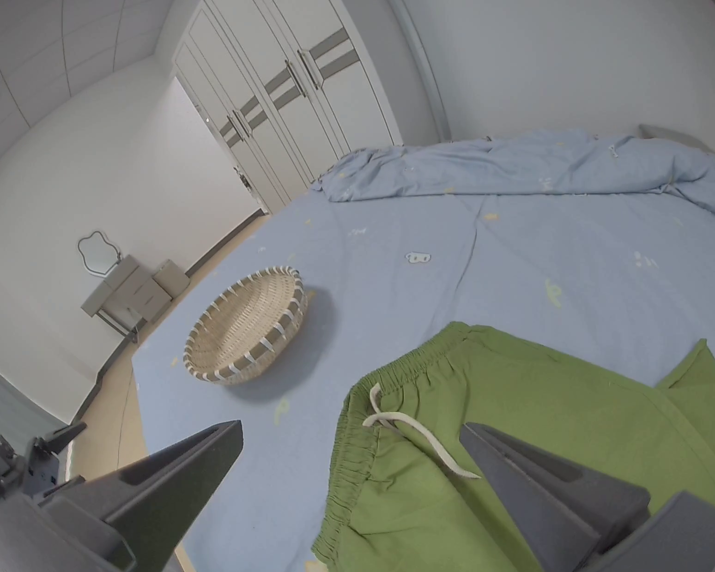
The z-distance from the camera to the spot at pixel (129,327) is two thousand two hundred fifteen millimetres.
The estimated depth of the spot at pixel (355,388) from the camera is two hundred seventy-five millimetres.
Relative to the camera, the spot at pixel (338,352) is deeper than the spot at pixel (508,357) by one hundred thirty millimetres.
From where the picture was taken, the spot at pixel (449,473) is about one hundred seventy-nine millimetres away.
